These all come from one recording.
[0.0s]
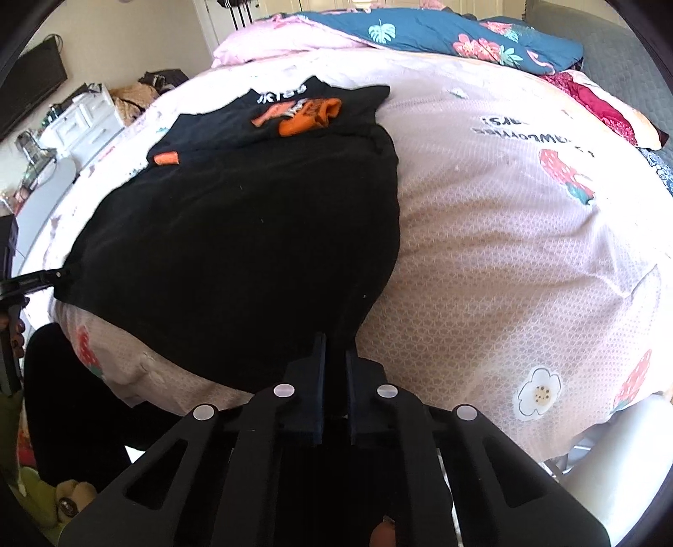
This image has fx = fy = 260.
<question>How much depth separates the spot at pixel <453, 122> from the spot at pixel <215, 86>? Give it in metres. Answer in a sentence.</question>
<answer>The camera's distance to the spot at pixel <215, 86> is greater than its distance to the spot at pixel <453, 122> by 0.274 metres.</answer>
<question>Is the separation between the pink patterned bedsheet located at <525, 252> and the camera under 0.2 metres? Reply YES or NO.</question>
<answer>YES.</answer>
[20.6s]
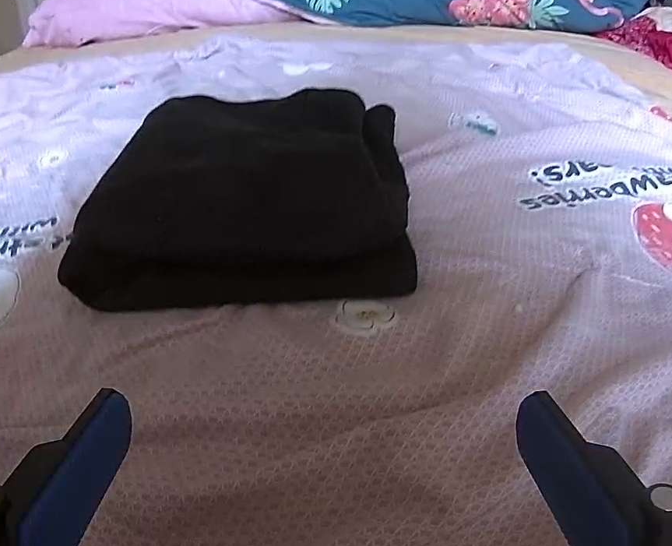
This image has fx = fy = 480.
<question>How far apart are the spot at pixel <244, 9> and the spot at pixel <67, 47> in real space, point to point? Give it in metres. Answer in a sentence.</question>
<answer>The 3D distance between the spot at pixel <244, 9> and the spot at pixel <67, 47> comes to 0.547 metres.</answer>
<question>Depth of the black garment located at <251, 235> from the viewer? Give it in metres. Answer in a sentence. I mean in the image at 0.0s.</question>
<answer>The estimated depth of the black garment located at <251, 235> from the camera is 0.170 metres.</answer>
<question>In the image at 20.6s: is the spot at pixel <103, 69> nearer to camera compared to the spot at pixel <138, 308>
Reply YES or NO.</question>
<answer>NO.</answer>
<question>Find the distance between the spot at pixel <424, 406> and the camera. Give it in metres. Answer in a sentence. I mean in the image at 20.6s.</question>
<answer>The z-distance from the camera to the spot at pixel <424, 406> is 0.186 metres.</answer>
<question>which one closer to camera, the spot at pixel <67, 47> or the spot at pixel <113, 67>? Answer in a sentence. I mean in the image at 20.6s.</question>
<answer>Comparing how far the spot at pixel <67, 47> and the spot at pixel <113, 67> are from the camera, the nearer is the spot at pixel <113, 67>.</answer>
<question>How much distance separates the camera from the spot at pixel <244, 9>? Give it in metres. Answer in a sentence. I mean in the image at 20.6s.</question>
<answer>Relative to the camera, the spot at pixel <244, 9> sits at a depth of 1.028 metres.</answer>
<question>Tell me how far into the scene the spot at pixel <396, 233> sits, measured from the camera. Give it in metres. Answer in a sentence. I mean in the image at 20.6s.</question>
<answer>The distance from the camera to the spot at pixel <396, 233> is 0.237 metres.</answer>
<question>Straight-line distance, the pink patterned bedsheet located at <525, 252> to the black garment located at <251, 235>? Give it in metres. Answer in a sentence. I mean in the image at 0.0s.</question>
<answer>Going straight from the pink patterned bedsheet located at <525, 252> to the black garment located at <251, 235> covers 0.186 metres.</answer>
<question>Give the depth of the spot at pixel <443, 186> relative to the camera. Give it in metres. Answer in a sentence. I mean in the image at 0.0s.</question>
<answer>Seen from the camera, the spot at pixel <443, 186> lies at a depth of 0.174 metres.</answer>
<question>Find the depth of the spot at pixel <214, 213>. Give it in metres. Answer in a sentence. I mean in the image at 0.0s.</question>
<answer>In camera coordinates, the spot at pixel <214, 213> has a depth of 0.193 metres.</answer>
